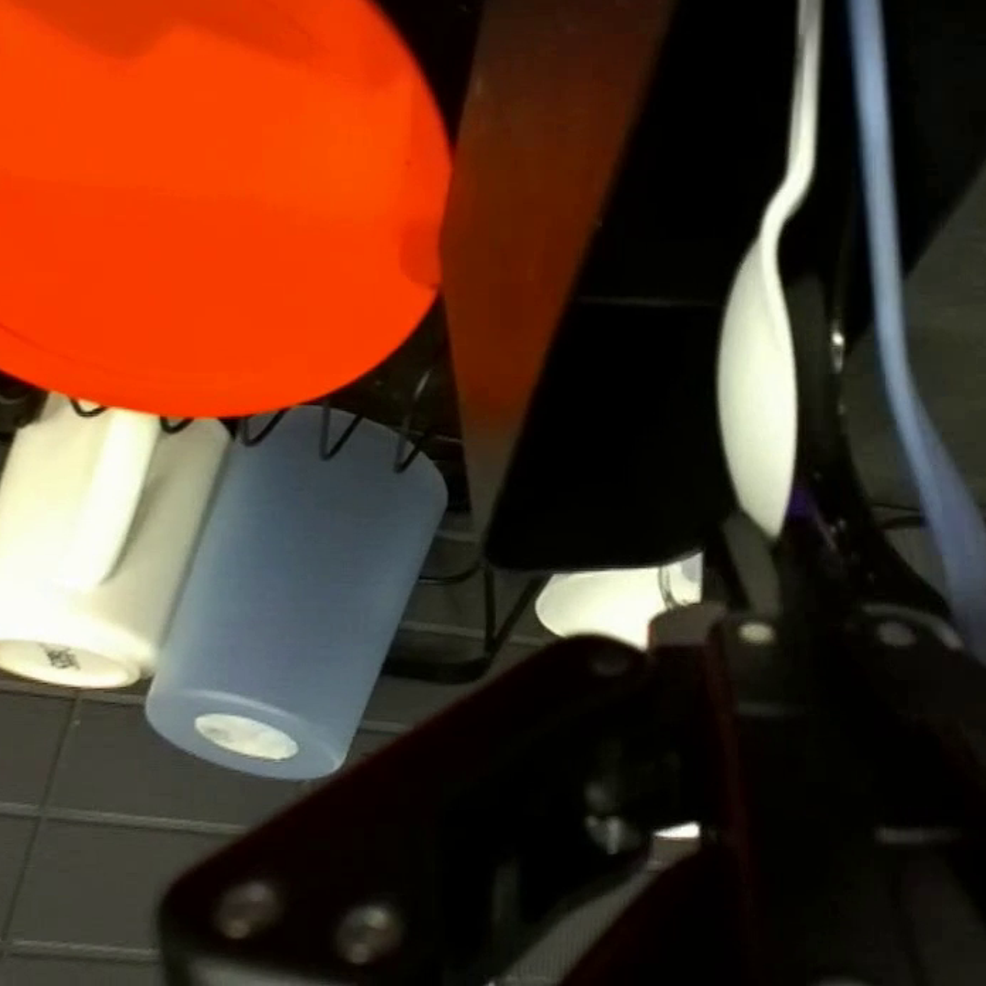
Which half, bottom or top, does the blue cup occupy after the frame is given a three-quarter turn anticlockwise?

top

If the robot pushed the blue cup sideways toward the white mug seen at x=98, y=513, would it push to the left or right, as seen by the camera?

left

Within the frame, could more equal-width items be lined up side by side to the left of the white mug than to its right?

no

